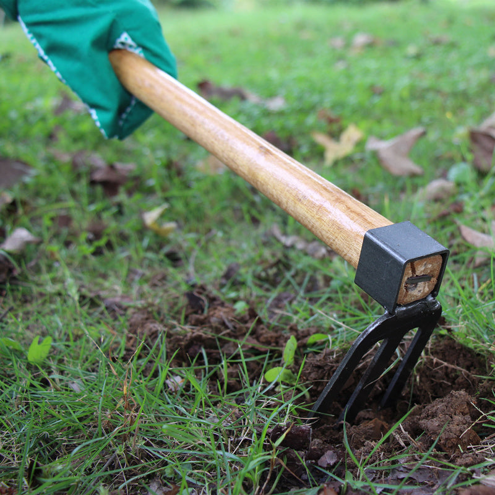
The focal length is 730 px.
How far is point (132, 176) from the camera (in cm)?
77.9
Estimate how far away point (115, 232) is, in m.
0.68
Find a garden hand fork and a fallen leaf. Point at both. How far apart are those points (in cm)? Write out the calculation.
Garden hand fork: at (322, 213), depth ≈ 44.1 cm
Fallen leaf: at (239, 94), depth ≈ 101.5 cm
Gap across the image ≈ 20.0 cm
Depth gap = 101.5 - 44.1 = 57.4 cm
Distance = √(gap across the image² + depth gap²) = √(20.0² + 57.4²) = 60.8 cm
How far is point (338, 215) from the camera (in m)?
0.43
